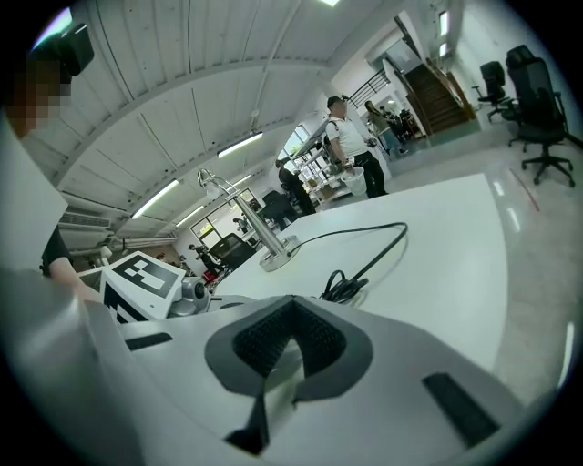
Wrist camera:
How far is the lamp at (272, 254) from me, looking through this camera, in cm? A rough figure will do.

42 cm.

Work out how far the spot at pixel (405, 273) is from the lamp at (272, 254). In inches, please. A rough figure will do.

14 in.

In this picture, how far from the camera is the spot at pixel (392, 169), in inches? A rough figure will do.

110 in.

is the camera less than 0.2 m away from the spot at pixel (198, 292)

Yes.

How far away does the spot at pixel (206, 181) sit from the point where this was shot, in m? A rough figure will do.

0.43 m.

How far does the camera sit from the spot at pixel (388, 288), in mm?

132 mm.

